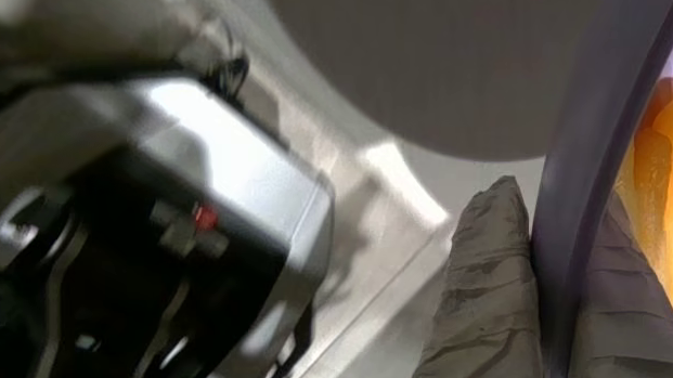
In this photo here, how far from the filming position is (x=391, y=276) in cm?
144.5

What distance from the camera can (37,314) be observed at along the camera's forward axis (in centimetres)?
89.2

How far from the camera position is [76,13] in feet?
2.92

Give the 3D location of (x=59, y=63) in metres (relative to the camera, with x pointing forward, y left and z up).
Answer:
(0.906, 0.313, 0.142)

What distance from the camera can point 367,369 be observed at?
1.55 meters

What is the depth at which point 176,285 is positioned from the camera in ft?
3.20

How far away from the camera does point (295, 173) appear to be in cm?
95.2

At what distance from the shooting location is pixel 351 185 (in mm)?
1260

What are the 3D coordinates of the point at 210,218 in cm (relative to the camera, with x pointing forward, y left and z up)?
(94.1, 15.4, -4.0)

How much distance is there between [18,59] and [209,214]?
10.57 inches

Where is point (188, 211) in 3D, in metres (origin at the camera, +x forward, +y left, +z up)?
(0.925, 0.178, -0.031)

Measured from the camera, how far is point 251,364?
3.475 ft

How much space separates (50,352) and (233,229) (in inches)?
9.92

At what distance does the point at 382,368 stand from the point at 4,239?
915 millimetres

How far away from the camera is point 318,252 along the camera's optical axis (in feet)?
3.36
